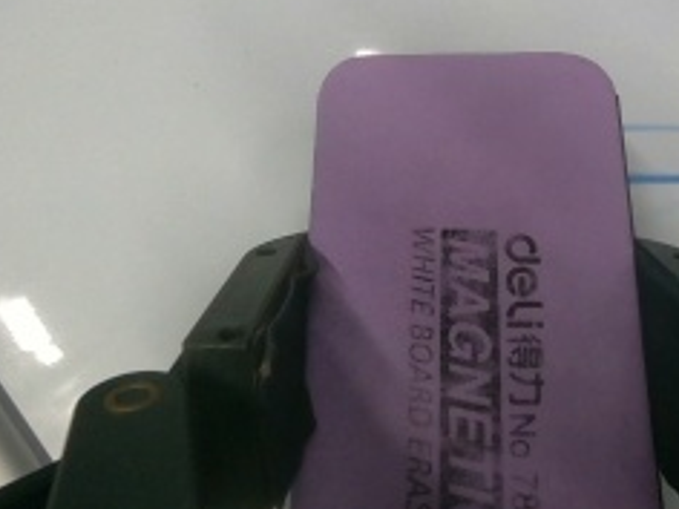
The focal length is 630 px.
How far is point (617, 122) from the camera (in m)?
0.090
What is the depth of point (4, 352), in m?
0.124
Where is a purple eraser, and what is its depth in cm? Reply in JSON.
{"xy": [476, 493], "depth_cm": 7.6}
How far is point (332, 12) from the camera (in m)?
0.147
